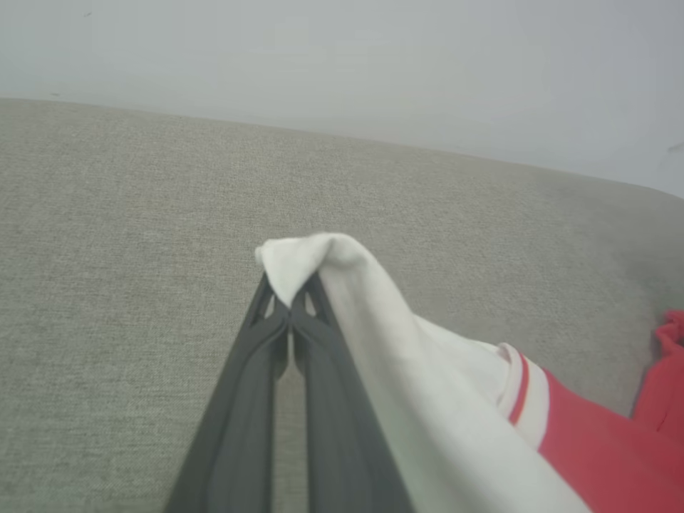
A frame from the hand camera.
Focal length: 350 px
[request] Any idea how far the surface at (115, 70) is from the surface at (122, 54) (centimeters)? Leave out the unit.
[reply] 2.6
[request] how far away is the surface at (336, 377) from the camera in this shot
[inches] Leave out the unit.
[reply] 2.7
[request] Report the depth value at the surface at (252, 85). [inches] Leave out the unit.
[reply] 19.3
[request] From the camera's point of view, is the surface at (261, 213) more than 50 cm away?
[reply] No.
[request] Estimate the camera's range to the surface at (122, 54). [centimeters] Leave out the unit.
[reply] 43.0
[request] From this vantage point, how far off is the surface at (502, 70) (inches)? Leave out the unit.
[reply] 21.5
